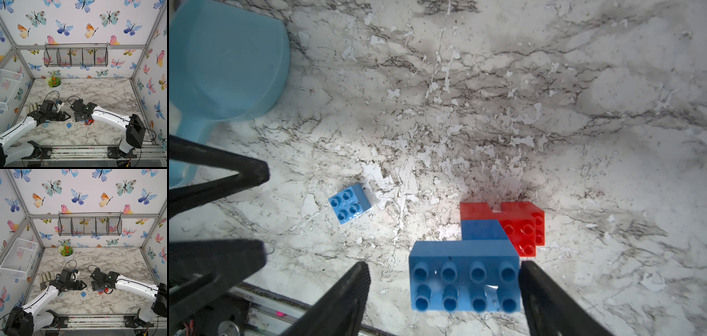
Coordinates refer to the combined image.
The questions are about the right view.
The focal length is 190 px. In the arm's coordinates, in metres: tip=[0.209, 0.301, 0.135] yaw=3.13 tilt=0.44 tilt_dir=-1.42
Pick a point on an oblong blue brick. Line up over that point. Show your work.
Oblong blue brick: at (465, 279)
Going straight down, the gripper lands at: (441, 266)
Offset right in the picture ~ 0.012 m
Offset up in the picture ~ -0.006 m
Picture right, in the arm's axes = (cos(yaw), sin(yaw)) = (cos(3.13), sin(3.13)) = (-1.000, 0.012)
Picture up, in the arm's axes = (-sin(yaw), cos(yaw)) = (-0.012, -1.000)
Move = offset right * picture right + offset up * picture up = 0.012 * (-1.000, 0.012) + (-0.006) * (-0.012, -1.000) = (-0.012, 0.006) m
Goal = tip + move = (0.209, 0.301) + (-0.012, 0.006) = (0.197, 0.307) m
Length of the move = sqrt((-0.012)**2 + 0.006**2) = 0.013 m
Already lined up (within 0.02 m)? 0.013 < 0.02, so yes
